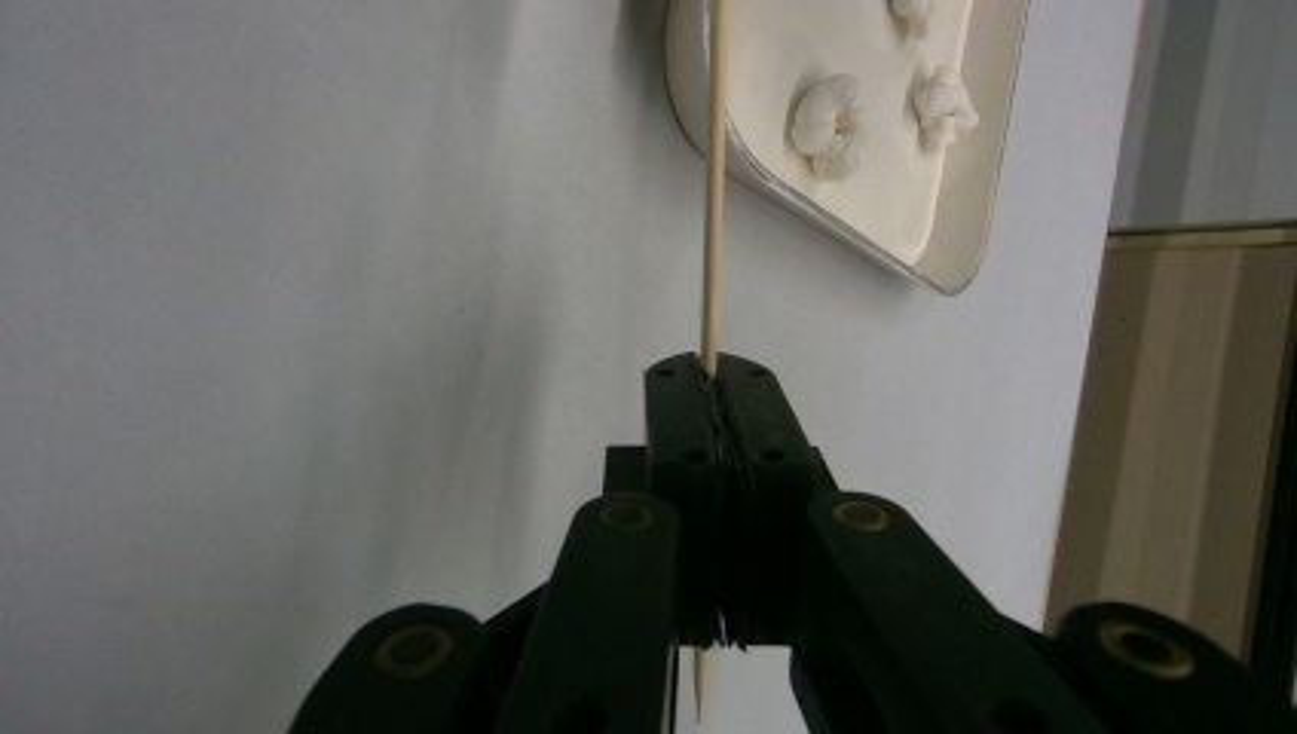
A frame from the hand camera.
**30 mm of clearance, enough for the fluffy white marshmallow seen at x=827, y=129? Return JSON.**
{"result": true}

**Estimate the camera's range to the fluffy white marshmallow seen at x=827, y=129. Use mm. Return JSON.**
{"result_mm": 168}

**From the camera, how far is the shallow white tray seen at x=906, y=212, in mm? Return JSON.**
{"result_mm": 219}

